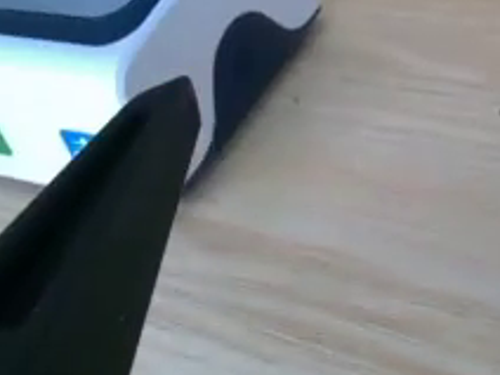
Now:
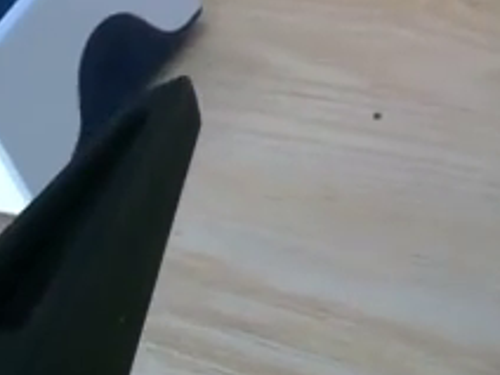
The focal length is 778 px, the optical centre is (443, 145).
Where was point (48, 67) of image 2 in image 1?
[187, 64]
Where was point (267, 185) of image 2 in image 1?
[397, 181]
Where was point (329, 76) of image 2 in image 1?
[451, 72]
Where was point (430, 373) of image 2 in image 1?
out of view
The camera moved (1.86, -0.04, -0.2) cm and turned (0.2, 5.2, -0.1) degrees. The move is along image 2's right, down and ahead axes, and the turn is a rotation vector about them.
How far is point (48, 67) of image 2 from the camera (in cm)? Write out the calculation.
Match in image 1: (187, 64)
Lens distortion: small
Corrected for the turn = (187, 64) rotated by (-0.2, -5.2, 0.1) degrees = (106, 63)
Parallax in x = 106 - 48 = 58 px
Pixels from centre = 106 - 443 = -337 px
Depth = (focal length × move right - pixels from centre × move ahead) / parallax = (778 × 1.86 - (-337) × (-0.2)) / 58 = (1447.08 - 67.4) / 58 = 1379.68 / 58 = 23.8 cm
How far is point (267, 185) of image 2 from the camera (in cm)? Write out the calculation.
Match in image 1: (397, 181)
Lens distortion: small
Corrected for the turn = (397, 181) rotated by (-0.2, -5.2, 0.1) degrees = (325, 184)
Parallax in x = 325 - 267 = 58 px
Pixels from centre = 325 - 443 = -118 px
Depth = (focal length × move right - pixels from centre × move ahead) / parallax = (778 × 1.86 - (-118) × (-0.2)) / 58 = (1447.08 - 23.6) / 58 = 1423.48 / 58 = 24.5 cm
